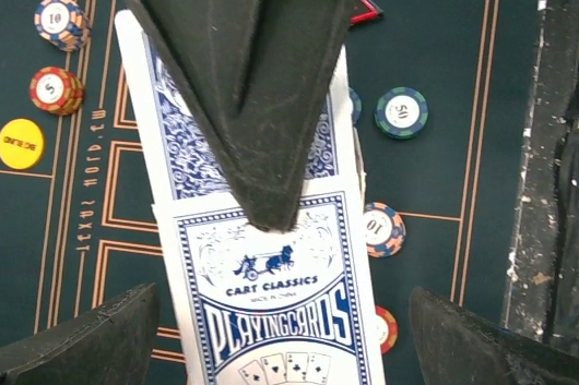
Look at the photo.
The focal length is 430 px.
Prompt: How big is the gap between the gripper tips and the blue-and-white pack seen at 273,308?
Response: 0.4 in

